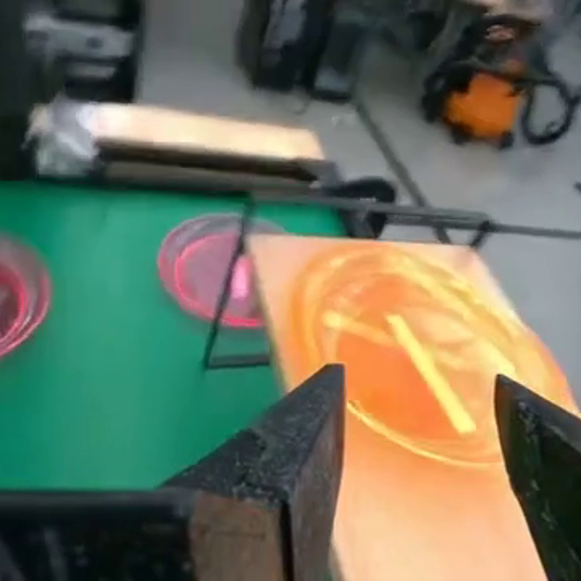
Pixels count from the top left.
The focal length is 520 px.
forward gap from fingertips along the gripper's pointing direction to the orange plate near column 389, row 307: 0.205m
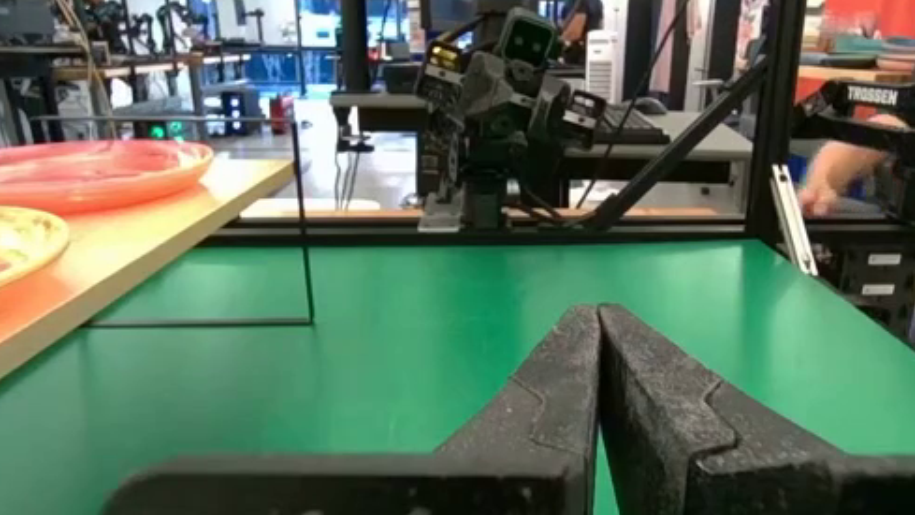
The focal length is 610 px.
forward gap from fingertips along the gripper's pointing direction to the orange plate near column 2, row 242: 0.137m
